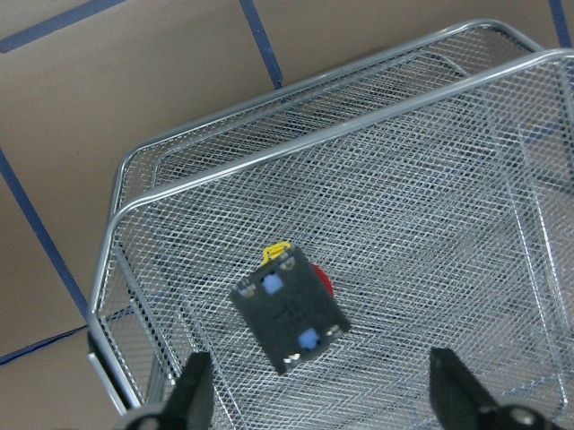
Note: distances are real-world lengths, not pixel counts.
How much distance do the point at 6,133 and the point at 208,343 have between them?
23.7cm

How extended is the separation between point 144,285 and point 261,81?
192mm

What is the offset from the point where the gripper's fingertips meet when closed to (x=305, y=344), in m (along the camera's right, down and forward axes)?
(-0.004, 0.007, 0.049)

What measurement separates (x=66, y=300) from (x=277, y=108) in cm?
25.4

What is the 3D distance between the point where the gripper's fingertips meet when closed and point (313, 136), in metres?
0.102

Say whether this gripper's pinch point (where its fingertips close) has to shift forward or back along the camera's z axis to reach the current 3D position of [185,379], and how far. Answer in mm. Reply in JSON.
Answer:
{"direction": "back", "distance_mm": 32}

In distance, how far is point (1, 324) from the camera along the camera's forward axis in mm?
367

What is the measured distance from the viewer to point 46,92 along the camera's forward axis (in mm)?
331

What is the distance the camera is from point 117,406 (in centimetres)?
18.5

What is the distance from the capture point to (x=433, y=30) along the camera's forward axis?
33.7cm

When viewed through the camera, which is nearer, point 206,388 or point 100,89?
point 206,388

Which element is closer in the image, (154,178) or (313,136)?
(313,136)

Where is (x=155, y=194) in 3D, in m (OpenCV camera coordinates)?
(-0.065, -0.008, 0.197)

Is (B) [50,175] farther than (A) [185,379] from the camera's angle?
Yes

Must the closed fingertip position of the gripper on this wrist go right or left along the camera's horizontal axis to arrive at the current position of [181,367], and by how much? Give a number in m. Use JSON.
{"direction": "left", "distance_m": 0.077}

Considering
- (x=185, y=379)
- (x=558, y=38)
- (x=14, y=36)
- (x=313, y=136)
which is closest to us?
(x=185, y=379)

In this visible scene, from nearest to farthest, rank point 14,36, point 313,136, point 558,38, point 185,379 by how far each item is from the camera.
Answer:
point 185,379 → point 313,136 → point 14,36 → point 558,38

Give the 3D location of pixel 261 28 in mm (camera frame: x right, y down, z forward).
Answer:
(-25, -147, 330)

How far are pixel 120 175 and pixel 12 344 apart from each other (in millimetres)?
245

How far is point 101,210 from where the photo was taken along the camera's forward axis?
13.86 inches

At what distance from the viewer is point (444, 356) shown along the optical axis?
0.460 ft

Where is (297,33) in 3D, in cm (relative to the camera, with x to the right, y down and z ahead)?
(0.4, -14.3, 33.2)

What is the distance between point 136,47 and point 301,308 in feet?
0.821

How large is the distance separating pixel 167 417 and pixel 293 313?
0.107 meters

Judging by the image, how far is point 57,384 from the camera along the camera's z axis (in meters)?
0.381

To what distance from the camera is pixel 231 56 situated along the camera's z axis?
0.333 m

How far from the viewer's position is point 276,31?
0.331 m
